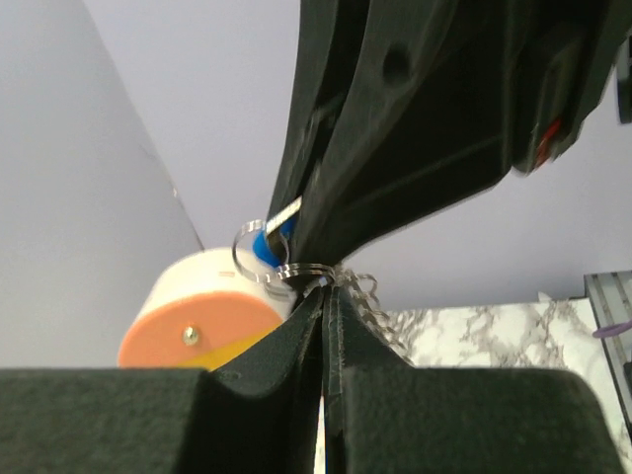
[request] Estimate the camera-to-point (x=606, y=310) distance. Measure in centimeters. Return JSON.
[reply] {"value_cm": 61.5}
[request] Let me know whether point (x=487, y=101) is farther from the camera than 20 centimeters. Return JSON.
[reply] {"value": false}
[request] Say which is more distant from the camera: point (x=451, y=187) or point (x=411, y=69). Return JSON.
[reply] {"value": "point (x=451, y=187)"}
